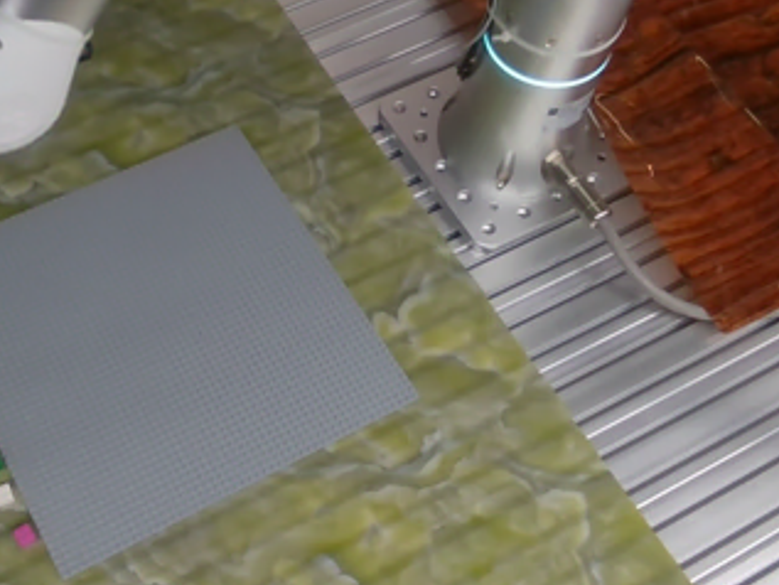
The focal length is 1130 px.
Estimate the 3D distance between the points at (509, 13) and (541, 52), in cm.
4.7
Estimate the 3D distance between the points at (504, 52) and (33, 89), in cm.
50.4
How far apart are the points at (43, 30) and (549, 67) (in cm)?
52.6
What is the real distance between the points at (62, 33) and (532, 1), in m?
0.47
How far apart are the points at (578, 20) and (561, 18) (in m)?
0.01
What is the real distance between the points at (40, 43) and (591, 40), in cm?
53.6
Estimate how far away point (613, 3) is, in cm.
100.1
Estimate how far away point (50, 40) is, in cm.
74.8
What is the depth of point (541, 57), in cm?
105.6
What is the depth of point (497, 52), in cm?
109.2
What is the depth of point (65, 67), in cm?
77.6
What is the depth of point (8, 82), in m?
0.76
